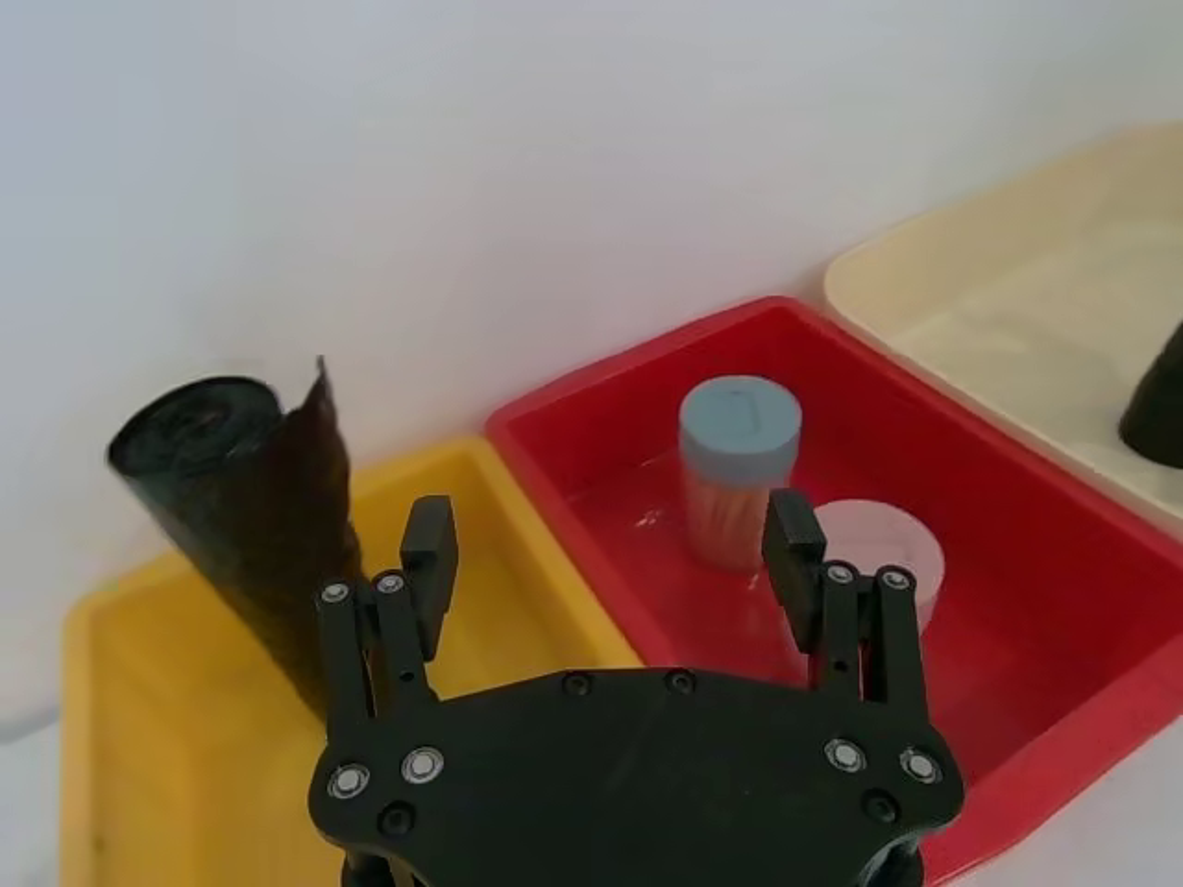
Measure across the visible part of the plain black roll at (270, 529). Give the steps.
Actual size ≈ 5.3 cm
Edge pixels: (209, 581), (348, 466)
Size in pixels = sqrt((348 - 209)^2 + (581 - 466)^2) = 180 px
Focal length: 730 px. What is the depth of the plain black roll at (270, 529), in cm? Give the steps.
Depth = focal length * actual size / size in pixels = 730 * 5.3 / 180 = 21.5 cm
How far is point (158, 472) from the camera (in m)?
0.191
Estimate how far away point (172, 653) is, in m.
0.301
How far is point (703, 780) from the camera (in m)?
0.099
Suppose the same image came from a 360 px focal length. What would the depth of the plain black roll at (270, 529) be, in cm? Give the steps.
Depth = focal length * actual size / size in pixels = 360 * 5.3 / 180 = 10.6 cm
